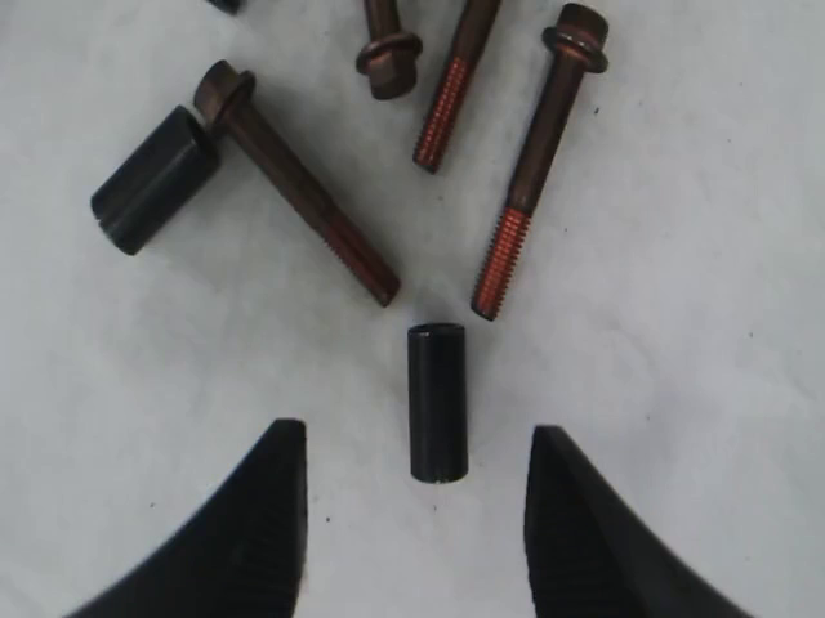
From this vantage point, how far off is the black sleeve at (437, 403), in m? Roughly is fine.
Roughly 0.16 metres.

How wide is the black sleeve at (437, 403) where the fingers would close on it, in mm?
Roughly 15 millimetres.

